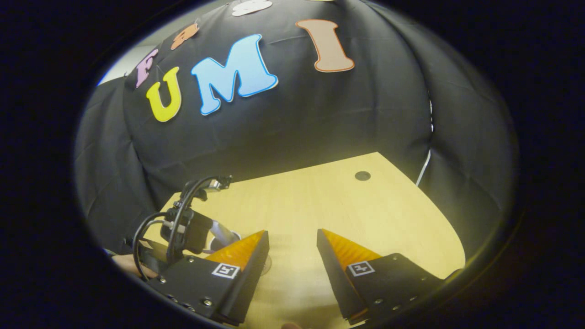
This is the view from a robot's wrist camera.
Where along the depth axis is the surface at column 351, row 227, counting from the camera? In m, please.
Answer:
about 0.310 m
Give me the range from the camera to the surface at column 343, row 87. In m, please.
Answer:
about 0.428 m
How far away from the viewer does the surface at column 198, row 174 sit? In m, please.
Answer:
about 0.678 m
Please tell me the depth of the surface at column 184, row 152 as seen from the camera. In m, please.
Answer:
about 0.613 m
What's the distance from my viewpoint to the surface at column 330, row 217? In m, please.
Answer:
about 0.360 m
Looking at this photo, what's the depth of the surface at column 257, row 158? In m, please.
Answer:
about 0.612 m
